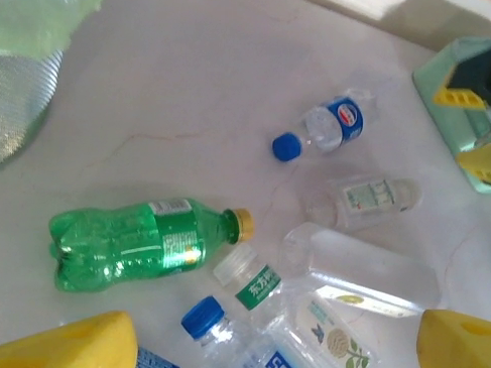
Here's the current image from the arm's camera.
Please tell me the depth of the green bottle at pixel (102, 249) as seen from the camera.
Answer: About 10.7 inches.
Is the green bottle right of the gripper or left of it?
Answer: Left.
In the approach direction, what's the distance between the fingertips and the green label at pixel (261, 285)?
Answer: About 7.8 inches.
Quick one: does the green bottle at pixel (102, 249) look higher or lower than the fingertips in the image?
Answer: Higher.
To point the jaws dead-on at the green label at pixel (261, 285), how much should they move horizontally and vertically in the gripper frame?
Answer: Left: 0.4 inches; down: 6.0 inches.
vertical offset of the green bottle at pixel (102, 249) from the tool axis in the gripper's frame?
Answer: Down: 3.4 inches.
